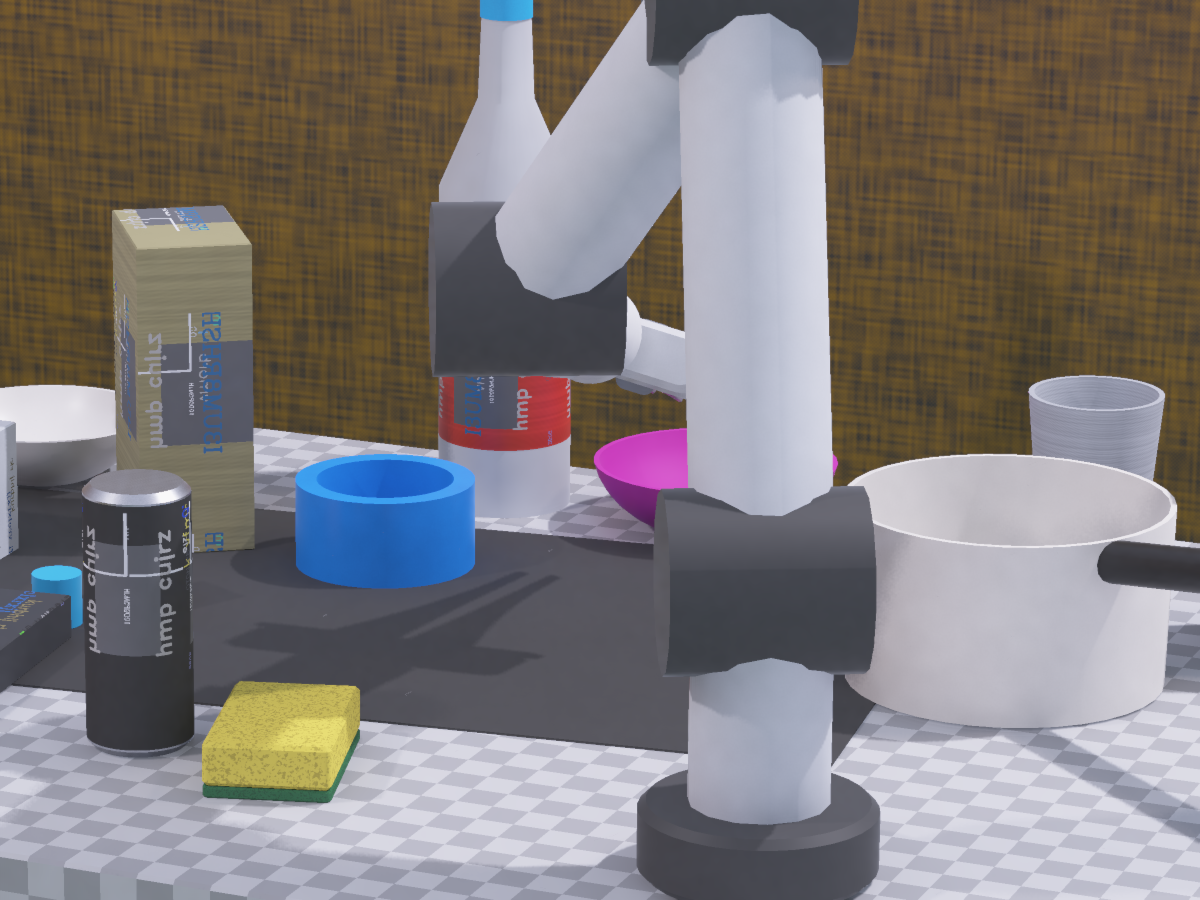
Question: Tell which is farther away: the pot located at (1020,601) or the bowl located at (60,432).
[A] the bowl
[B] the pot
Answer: A

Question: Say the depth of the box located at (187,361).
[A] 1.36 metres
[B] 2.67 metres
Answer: B

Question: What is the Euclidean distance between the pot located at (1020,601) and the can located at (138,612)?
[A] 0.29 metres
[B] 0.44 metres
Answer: B

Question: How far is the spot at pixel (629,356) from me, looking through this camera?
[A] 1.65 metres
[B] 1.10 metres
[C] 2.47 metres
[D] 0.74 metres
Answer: C

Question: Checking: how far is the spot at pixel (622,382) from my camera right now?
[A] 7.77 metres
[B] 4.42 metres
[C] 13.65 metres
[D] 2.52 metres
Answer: D

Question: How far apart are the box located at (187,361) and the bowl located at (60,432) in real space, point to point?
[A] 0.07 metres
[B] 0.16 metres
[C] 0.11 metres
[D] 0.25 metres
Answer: D

